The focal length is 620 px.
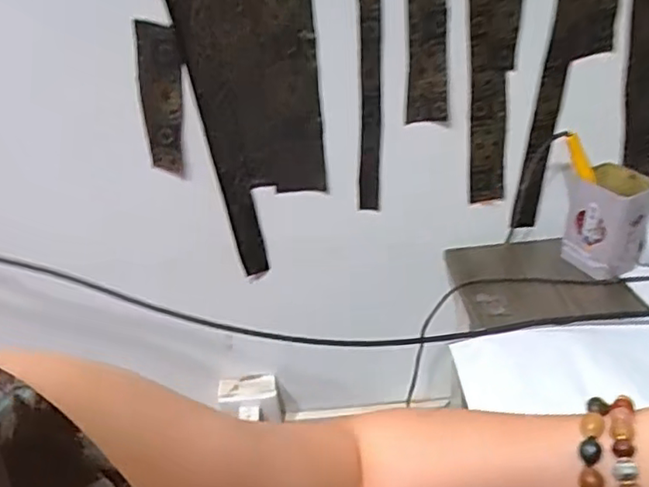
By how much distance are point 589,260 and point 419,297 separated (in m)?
0.227

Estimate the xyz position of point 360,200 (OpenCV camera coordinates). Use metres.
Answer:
(0.045, -0.055, 0.792)

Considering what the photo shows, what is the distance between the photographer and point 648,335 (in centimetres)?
65.2

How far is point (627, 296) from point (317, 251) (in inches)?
15.06

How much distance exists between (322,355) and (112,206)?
1.167ft

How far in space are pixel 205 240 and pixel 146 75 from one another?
21.5cm

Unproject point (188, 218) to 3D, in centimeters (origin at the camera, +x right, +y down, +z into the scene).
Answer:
(-17.0, -3.1, 77.1)

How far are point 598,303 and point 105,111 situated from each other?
62.3 centimetres

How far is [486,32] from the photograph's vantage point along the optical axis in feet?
2.129

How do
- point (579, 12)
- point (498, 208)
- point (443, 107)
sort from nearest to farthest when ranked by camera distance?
point (579, 12) < point (443, 107) < point (498, 208)

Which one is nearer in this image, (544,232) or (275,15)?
(275,15)

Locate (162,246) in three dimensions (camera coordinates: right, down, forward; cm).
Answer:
(-21.0, 0.3, 80.4)

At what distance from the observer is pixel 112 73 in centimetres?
68.3

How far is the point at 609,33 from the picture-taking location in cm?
66.2

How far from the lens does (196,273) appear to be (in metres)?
0.830

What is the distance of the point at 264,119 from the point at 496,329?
35.0 cm

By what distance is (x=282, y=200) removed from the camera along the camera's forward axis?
77.7 cm

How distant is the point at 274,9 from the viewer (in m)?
0.637

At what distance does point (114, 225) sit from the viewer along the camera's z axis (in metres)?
0.806

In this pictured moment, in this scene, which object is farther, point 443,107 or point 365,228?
point 365,228

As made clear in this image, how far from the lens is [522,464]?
14.56 inches

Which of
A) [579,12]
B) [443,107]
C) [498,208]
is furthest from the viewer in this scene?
[498,208]

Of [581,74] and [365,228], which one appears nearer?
[581,74]
